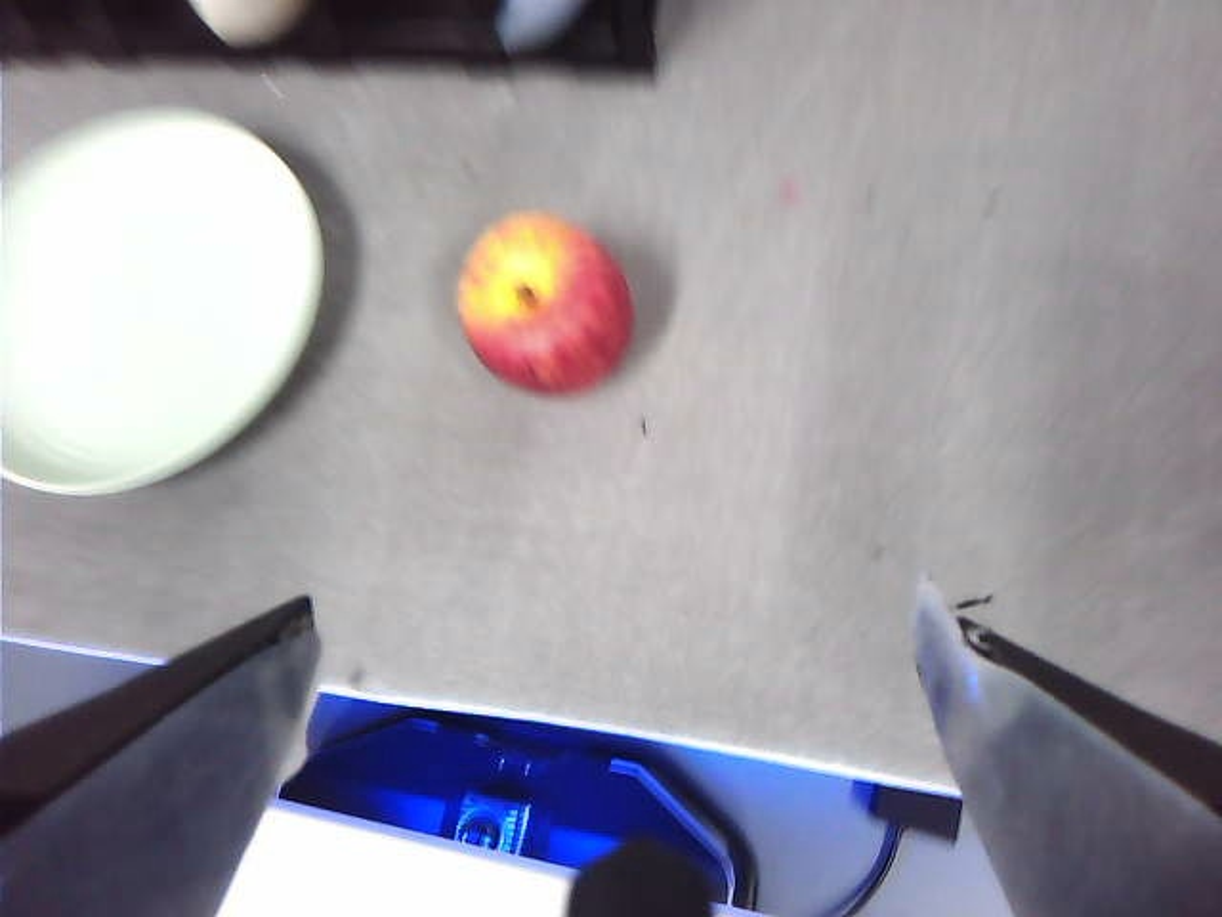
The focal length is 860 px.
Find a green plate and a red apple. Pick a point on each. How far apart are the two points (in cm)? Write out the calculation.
Green plate: at (136, 291), depth: about 43.8 cm
Red apple: at (543, 298), depth: about 33.9 cm
Gap across the image: about 21.6 cm
Depth gap = 43.8 - 33.9 = 9.9 cm
Distance = sqrt(gap across the image^2 + depth gap^2) = sqrt(21.6^2 + 9.9^2) = 23.8 cm
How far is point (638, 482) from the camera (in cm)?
37.5
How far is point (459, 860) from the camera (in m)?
0.343
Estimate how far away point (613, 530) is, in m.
0.370
